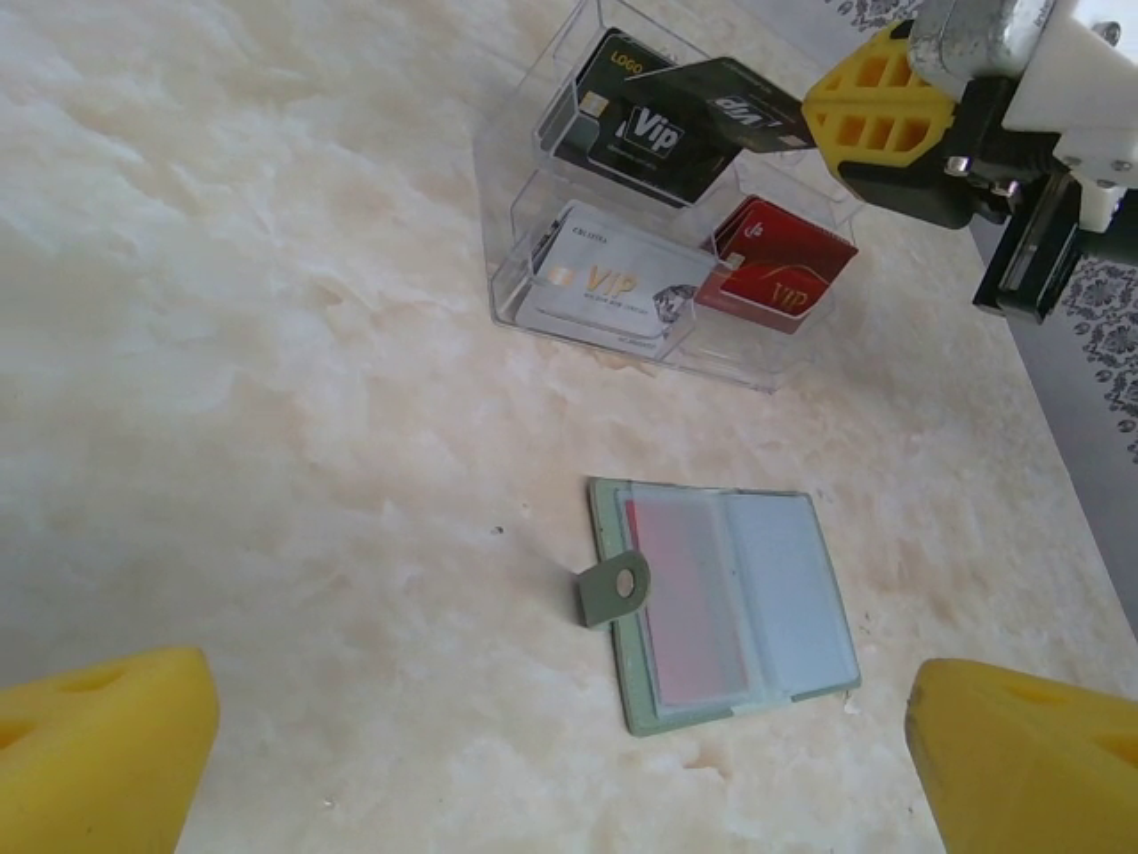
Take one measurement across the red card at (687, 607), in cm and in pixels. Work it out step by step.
True size ≈ 8.7 cm
Opposite edges: (668, 498), (705, 701)
Apparent size = √((705 − 668)² + (701 − 498)²) = 206 px
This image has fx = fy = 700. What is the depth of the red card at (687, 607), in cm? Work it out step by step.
Distance = focal length × true size ÷ apparent size = 700 × 8.7 ÷ 206 = 29.6 cm
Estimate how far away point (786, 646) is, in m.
0.33
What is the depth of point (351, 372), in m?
0.26
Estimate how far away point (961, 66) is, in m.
0.15
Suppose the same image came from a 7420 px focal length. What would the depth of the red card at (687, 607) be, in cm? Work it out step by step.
Distance = focal length × true size ÷ apparent size = 7420 × 8.7 ÷ 206 = 313.4 cm
